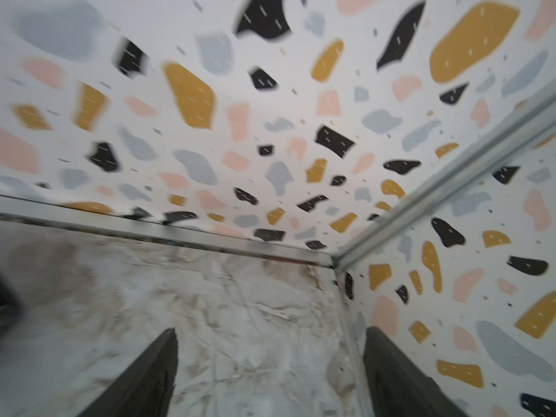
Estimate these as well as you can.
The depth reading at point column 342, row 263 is 46.4 centimeters.
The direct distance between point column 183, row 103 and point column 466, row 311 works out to 40.4 centimeters.
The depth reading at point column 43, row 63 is 18.5 centimeters.
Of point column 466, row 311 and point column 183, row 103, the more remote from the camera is point column 466, row 311.
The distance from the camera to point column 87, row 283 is 25.4 centimeters.
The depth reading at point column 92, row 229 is 29.6 centimeters.
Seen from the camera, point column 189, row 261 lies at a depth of 32.2 centimeters.
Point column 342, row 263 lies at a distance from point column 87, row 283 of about 40.0 centimeters.
